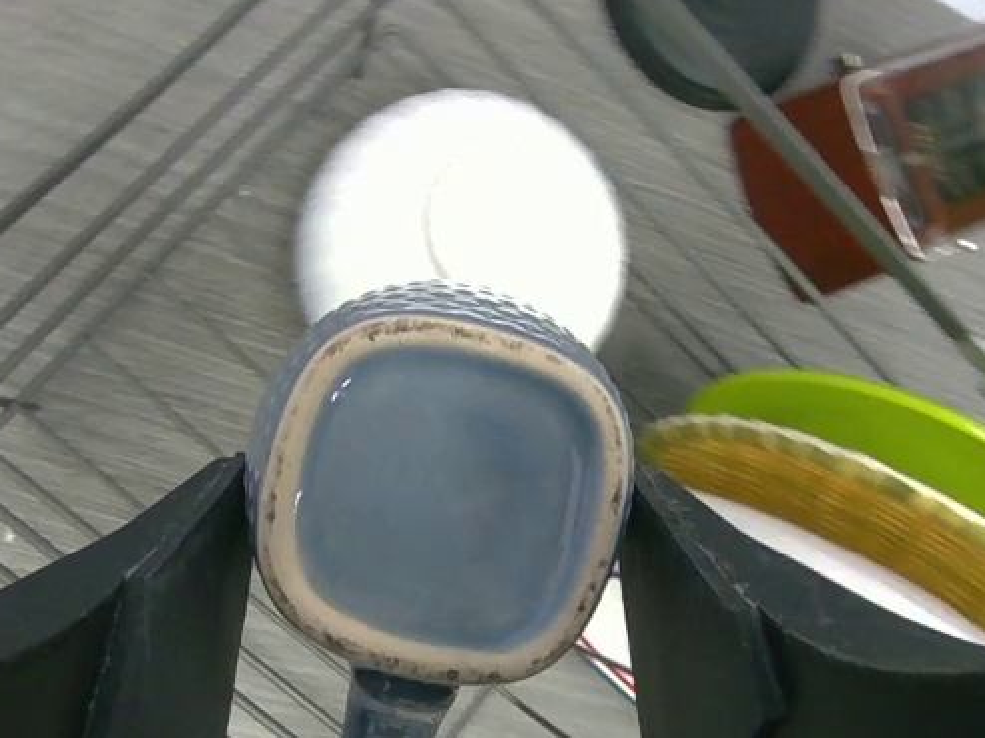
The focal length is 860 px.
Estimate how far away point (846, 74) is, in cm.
34.1
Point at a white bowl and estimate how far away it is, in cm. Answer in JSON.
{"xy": [461, 194], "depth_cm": 25.4}
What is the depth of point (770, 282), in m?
0.395
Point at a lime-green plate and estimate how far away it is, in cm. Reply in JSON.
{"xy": [930, 443], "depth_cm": 25.2}
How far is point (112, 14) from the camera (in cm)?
31.5
